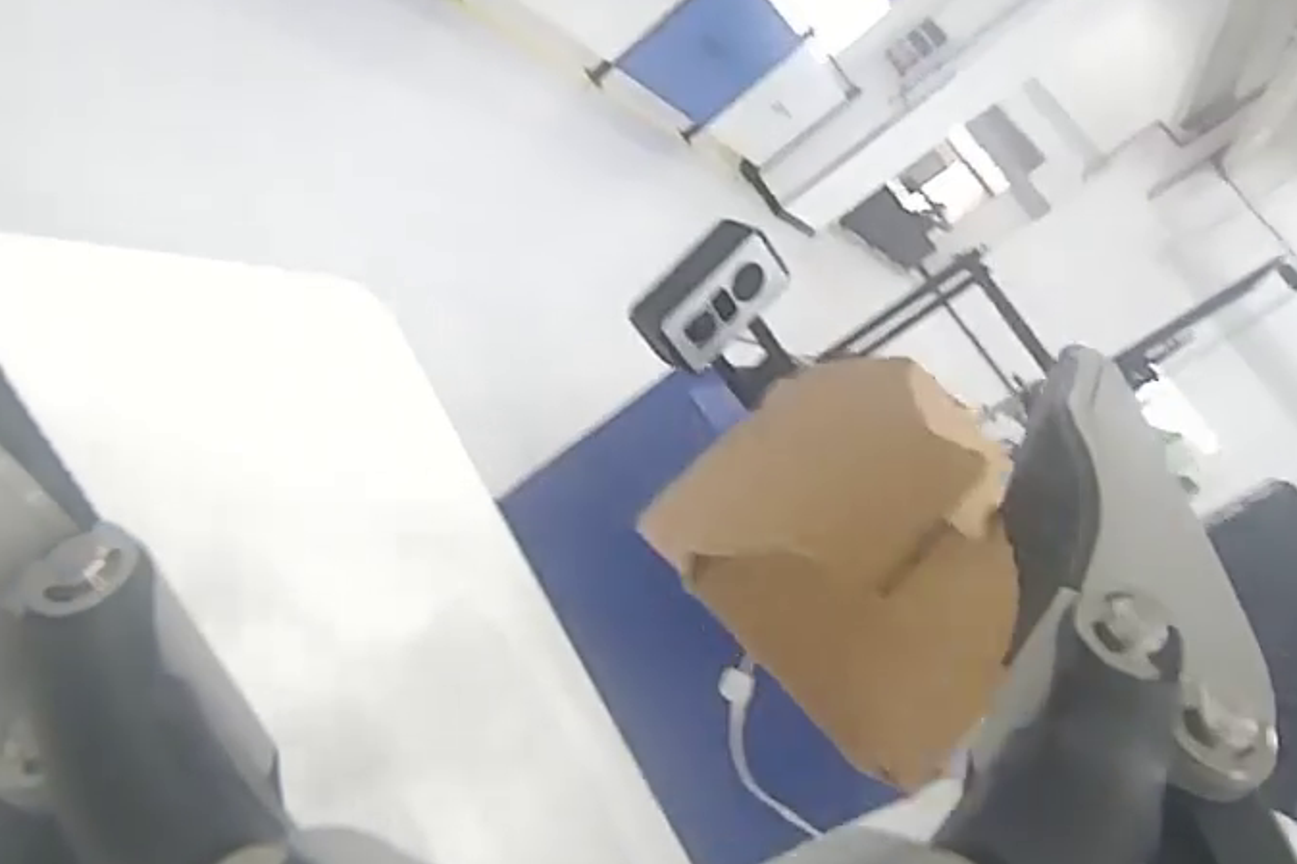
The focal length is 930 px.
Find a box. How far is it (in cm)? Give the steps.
Position in the image: (843, 539)
Opposite edges: (764, 669), (993, 444)
Span in pixels = √((993 - 764)² + (669 - 444)²) = 321 px
True span ≈ 7.9 cm
Distance from the camera = focal length × true span / span in pixels = 930 × 7.9 / 321 = 22.9 cm
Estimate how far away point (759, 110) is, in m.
6.13
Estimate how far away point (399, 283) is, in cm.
235.1
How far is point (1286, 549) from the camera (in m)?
3.70
